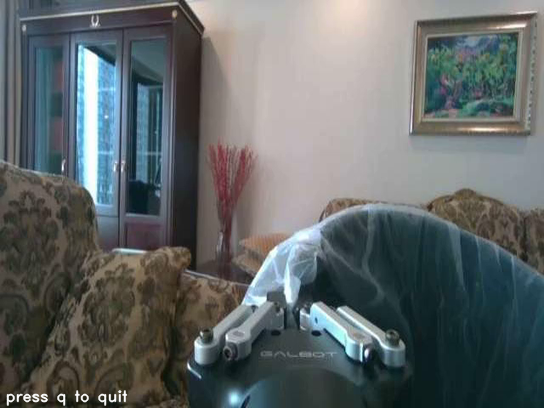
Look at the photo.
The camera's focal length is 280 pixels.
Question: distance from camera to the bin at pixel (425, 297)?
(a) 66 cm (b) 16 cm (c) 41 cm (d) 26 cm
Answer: d

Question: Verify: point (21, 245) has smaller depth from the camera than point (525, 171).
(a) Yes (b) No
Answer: a

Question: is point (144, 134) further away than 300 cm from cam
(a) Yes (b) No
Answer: b

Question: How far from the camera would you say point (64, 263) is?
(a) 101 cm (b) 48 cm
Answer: a

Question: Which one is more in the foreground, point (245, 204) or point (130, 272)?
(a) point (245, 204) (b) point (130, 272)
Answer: b

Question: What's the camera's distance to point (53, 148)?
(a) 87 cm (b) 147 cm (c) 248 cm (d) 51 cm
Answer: c

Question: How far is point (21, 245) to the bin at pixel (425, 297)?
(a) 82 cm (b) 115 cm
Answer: b

